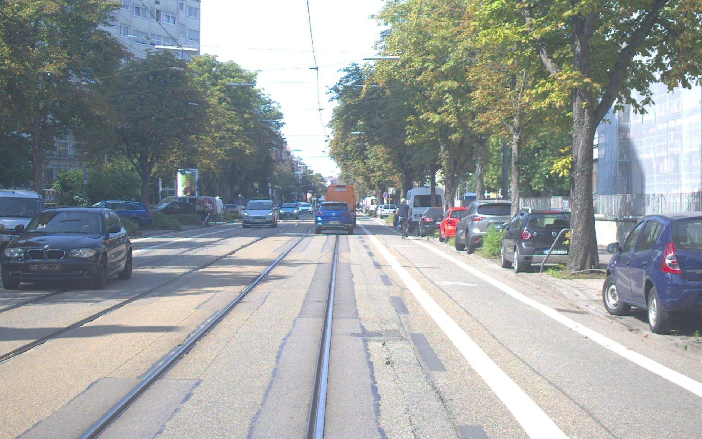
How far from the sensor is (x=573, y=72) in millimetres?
24714

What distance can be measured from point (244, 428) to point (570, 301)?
1379cm

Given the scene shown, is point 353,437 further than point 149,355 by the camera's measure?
No

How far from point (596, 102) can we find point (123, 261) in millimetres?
9572

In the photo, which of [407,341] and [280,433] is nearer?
[280,433]

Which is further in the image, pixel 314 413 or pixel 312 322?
pixel 312 322

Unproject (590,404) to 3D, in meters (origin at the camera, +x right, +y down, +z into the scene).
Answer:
(1.95, 1.52, 10.12)

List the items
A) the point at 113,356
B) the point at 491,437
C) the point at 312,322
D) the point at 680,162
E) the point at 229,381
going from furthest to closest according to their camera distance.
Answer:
the point at 680,162
the point at 312,322
the point at 113,356
the point at 229,381
the point at 491,437

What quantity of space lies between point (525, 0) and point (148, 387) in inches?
696

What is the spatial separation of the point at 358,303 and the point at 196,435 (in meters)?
11.3

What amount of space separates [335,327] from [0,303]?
243 inches

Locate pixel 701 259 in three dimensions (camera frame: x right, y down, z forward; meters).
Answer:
(4.34, 0.54, 15.42)

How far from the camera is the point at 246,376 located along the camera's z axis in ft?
36.8

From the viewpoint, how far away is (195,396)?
1008cm

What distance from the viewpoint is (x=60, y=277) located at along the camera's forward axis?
21452 mm

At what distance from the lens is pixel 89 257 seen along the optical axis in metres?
21.5

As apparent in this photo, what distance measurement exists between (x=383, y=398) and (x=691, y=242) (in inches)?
277

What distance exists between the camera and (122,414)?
9195mm

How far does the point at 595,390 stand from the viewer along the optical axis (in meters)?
10.8

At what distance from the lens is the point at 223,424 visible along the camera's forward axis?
8.82m

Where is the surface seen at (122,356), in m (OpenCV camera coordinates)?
(-2.27, 1.41, 12.59)

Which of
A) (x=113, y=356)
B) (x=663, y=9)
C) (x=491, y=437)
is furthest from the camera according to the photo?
(x=663, y=9)

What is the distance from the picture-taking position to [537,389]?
35.0ft
